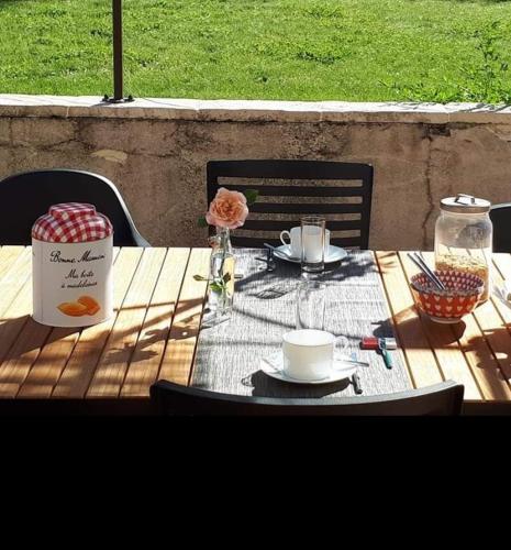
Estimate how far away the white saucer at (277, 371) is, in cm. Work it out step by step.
Edges: (259, 366), (356, 372)
Real size ≈ 18.3 cm
Size in pixels = sqrt((356 - 259)^2 + (372 - 366)^2) = 97 px
Focal length ≈ 1130 px
Depth = focal length * real size / size in pixels = 1130 * 18.3 / 97 = 213.2 cm
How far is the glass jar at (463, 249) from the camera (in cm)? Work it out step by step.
Edges: (479, 198), (479, 304)
Real size ≈ 24.5 cm
Size in pixels = 304 - 198 = 106 px
Depth = focal length * real size / size in pixels = 1130 * 24.5 / 106 = 261.2 cm
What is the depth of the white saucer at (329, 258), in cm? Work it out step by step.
Edges: (273, 254), (347, 254)
Real size ≈ 19.2 cm
Size in pixels = 347 - 273 = 74 px
Depth = focal length * real size / size in pixels = 1130 * 19.2 / 74 = 293.2 cm
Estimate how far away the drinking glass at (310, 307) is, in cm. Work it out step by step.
Edges: (311, 279), (309, 329)
Real size ≈ 10.1 cm
Size in pixels = sqrt((311 - 309)^2 + (329 - 279)^2) = 50 px
Depth = focal length * real size / size in pixels = 1130 * 10.1 / 50 = 228.3 cm
